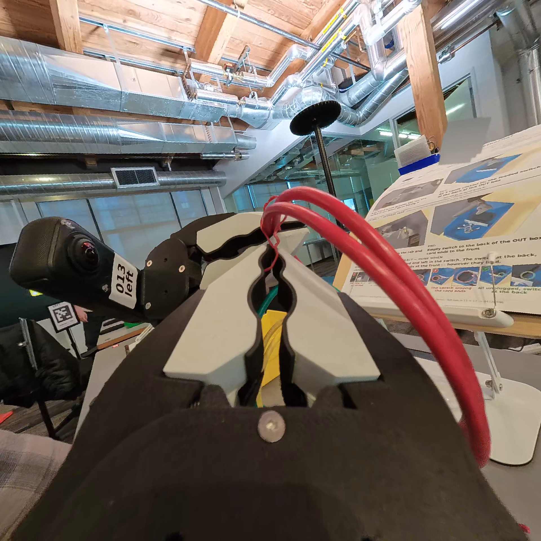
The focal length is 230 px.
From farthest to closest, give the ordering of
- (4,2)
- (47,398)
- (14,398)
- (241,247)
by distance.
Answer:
(4,2) > (14,398) > (47,398) > (241,247)

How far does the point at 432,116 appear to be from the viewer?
6.821ft

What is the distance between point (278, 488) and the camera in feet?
0.135

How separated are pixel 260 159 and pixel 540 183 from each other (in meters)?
4.272

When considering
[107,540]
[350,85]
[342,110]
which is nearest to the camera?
[107,540]

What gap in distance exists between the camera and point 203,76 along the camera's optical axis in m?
2.716

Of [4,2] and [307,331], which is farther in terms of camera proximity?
[4,2]

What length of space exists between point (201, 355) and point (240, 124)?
485.5cm

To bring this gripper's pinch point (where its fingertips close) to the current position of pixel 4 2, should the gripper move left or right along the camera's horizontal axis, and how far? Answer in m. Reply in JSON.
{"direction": "left", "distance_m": 2.132}

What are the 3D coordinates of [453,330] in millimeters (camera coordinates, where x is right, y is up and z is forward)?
(54, -18, 67)

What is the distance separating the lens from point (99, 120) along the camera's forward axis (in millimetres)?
2622

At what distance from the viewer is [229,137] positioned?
11.948 feet

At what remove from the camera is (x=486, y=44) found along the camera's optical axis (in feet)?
8.390

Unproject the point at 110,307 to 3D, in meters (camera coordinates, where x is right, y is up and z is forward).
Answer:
(-0.118, -0.027, 0.168)

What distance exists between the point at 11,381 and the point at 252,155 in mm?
4202

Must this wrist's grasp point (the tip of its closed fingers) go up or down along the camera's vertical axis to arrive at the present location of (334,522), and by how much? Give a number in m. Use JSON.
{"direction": "down", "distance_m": 0.057}

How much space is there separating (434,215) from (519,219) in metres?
0.109

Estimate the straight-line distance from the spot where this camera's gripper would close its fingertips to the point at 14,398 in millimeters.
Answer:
2558

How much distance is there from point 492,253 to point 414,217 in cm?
14.7

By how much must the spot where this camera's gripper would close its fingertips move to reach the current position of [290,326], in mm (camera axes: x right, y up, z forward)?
(6, -34, -73)

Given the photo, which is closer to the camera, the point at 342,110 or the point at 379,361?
the point at 379,361

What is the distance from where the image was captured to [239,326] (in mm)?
79

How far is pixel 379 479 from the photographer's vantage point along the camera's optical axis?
42 millimetres

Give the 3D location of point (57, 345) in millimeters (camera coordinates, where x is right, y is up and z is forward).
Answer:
(-1527, -542, 1631)

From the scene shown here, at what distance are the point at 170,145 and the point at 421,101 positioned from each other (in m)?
3.021

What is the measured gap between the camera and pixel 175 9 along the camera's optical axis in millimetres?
2189

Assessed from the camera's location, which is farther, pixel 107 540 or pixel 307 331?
pixel 307 331
